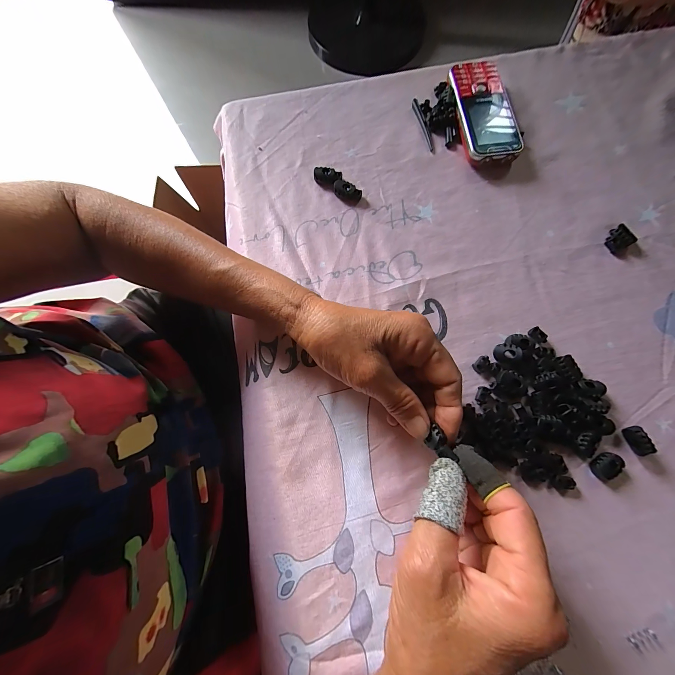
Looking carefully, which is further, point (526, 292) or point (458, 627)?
point (526, 292)

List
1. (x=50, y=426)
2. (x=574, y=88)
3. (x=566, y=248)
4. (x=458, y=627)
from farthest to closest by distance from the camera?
(x=574, y=88) → (x=566, y=248) → (x=50, y=426) → (x=458, y=627)

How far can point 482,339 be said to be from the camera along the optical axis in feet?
0.851

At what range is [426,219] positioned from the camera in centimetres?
28.8

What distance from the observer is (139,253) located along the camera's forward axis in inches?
8.73

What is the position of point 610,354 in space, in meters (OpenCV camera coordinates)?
(0.243, 0.015, 0.255)

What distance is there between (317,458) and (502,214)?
0.962ft

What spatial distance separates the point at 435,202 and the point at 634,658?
390 mm

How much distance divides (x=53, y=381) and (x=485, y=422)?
301 millimetres

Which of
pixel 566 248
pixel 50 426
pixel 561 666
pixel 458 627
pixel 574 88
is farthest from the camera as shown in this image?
pixel 574 88

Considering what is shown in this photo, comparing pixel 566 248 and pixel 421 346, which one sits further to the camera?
pixel 566 248

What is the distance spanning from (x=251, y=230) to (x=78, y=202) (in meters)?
0.130

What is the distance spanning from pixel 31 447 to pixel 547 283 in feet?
1.281

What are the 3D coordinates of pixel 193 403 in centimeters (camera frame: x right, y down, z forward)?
(-13.4, 6.2, 26.7)

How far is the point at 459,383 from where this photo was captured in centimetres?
19.3

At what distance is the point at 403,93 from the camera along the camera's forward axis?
1.049 feet

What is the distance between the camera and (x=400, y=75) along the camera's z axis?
1.074ft

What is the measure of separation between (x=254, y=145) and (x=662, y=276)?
422mm

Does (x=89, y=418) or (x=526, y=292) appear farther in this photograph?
(x=526, y=292)

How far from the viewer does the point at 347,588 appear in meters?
0.215

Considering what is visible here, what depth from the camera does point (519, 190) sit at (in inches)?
11.60

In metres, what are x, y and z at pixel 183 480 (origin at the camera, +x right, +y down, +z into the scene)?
(-0.122, 0.112, 0.226)

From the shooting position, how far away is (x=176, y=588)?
0.642 ft
